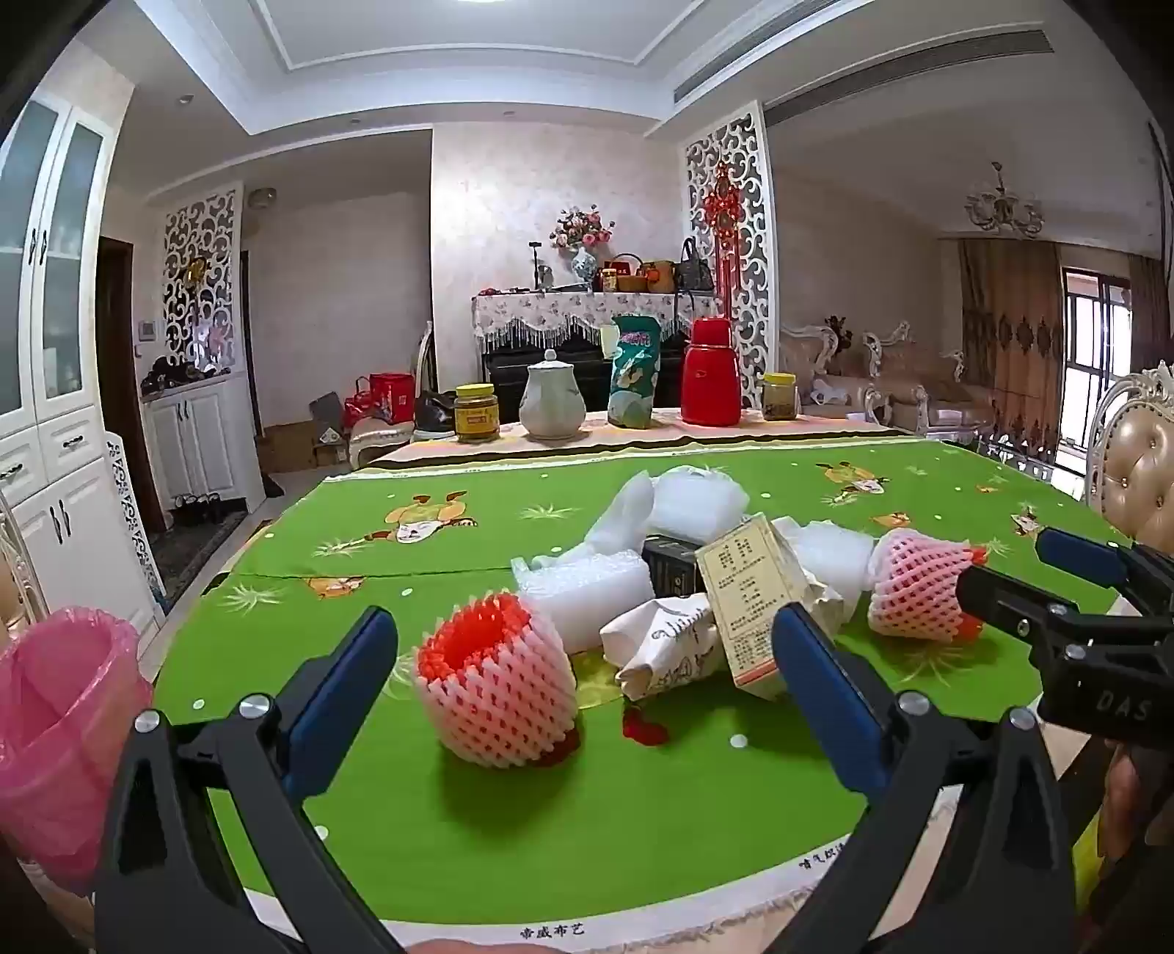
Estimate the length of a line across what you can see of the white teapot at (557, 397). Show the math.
Actual size ≈ 12.2 cm
Edge pixels: (522, 390), (585, 404)
Size in the image = √((585 − 522)² + (404 − 390)²) = 65 px
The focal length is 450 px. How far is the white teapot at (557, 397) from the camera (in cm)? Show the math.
Depth = focal length × actual size ÷ size in the image = 450 × 12.2 ÷ 65 = 84.5 cm
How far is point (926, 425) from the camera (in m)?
3.062
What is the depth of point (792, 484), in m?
0.585
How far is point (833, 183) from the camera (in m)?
3.082
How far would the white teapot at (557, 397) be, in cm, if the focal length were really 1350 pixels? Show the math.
Depth = focal length × actual size ÷ size in the image = 1350 × 12.2 ÷ 65 = 253.4 cm
